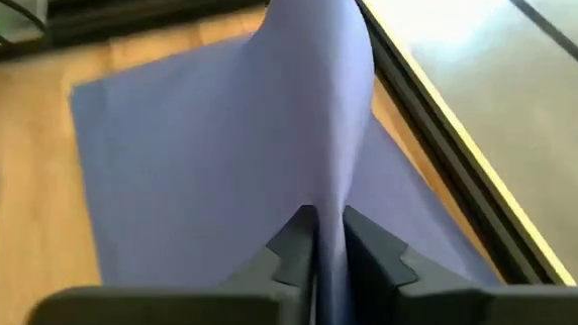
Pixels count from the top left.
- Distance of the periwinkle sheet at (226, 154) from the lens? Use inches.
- About 9.8in.
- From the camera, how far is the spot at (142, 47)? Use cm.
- About 32.0cm.
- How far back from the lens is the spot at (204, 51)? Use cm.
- About 31.4cm.
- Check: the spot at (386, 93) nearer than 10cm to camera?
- No.
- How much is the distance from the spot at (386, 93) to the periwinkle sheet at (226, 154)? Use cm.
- About 14.9cm.
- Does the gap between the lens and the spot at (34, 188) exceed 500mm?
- No.
